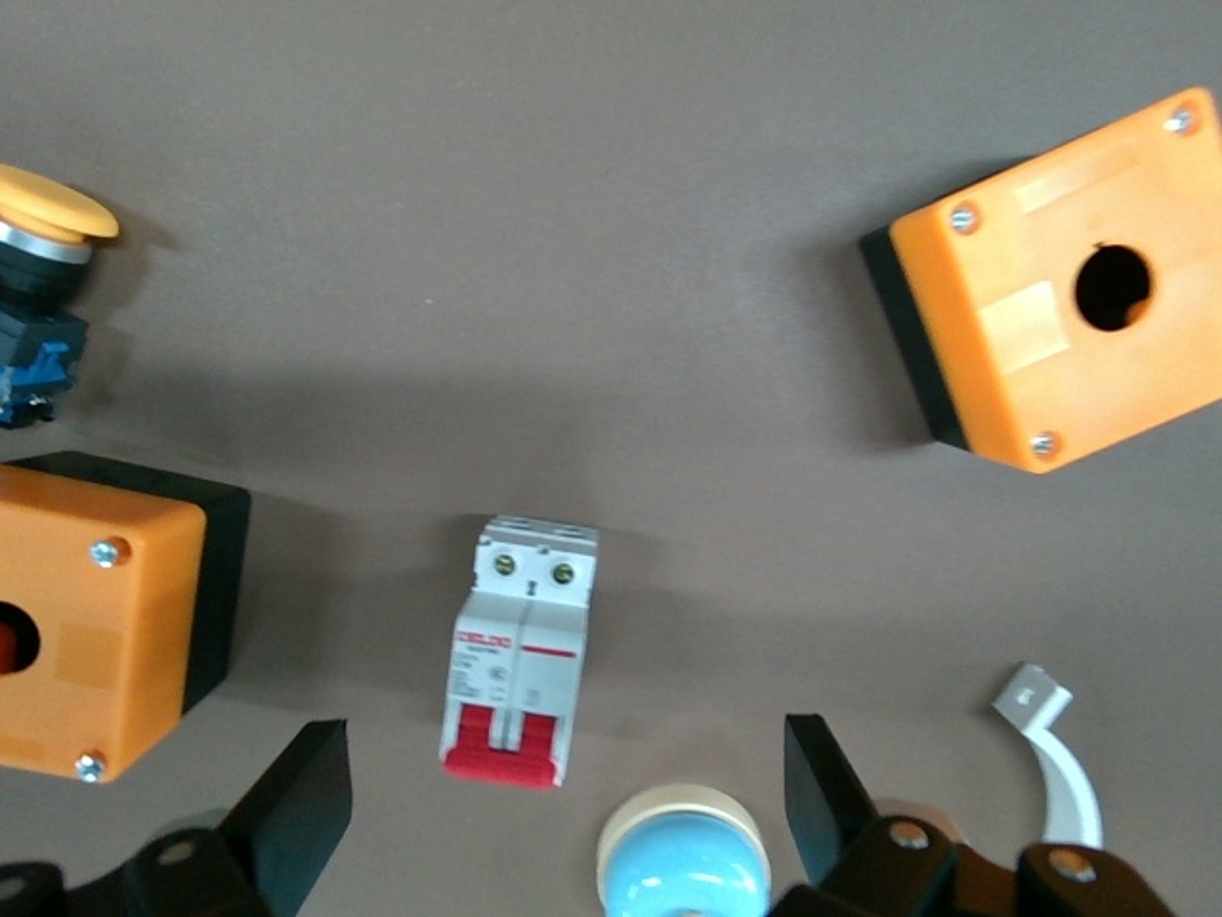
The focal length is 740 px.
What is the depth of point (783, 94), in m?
0.24
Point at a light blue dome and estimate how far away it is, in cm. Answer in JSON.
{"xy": [686, 853], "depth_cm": 25.5}
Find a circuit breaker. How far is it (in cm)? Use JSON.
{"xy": [514, 654], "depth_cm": 20.4}
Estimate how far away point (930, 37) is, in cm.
23.8
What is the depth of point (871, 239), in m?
0.25
